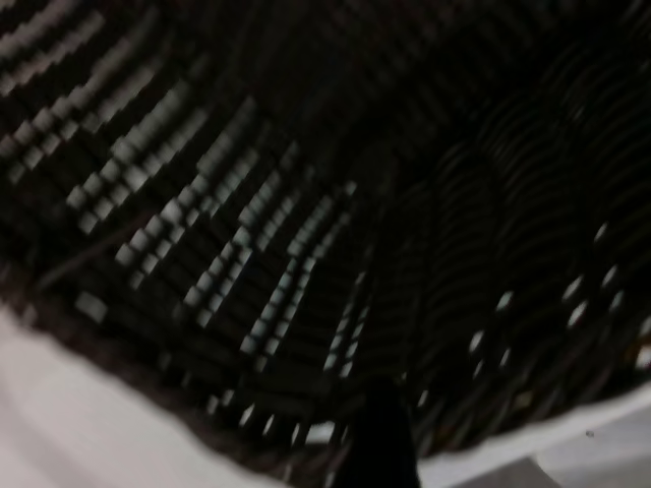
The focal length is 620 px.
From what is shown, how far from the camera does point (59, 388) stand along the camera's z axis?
14.47 inches

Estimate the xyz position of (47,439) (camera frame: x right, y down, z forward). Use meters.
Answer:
(-0.164, 0.114, 0.375)

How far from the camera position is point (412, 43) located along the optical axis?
20.6 centimetres

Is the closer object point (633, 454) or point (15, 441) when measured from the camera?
point (15, 441)

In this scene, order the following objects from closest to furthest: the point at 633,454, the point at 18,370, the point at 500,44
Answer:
the point at 500,44 → the point at 18,370 → the point at 633,454

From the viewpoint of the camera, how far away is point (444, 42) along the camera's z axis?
201 millimetres

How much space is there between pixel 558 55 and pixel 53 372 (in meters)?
0.317

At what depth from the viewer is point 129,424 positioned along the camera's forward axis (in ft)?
1.249

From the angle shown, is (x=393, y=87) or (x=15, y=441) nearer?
(x=393, y=87)

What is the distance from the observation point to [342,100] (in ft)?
0.741

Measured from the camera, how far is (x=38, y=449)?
1.231 ft

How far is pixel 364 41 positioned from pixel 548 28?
0.192 ft

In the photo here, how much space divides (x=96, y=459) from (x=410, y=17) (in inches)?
12.63

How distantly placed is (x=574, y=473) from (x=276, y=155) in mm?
646

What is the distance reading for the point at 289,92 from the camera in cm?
23.1

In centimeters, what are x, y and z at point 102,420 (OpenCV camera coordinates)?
(-13.2, 10.4, 37.7)

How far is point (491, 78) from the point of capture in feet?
0.662

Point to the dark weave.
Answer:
[305,204]
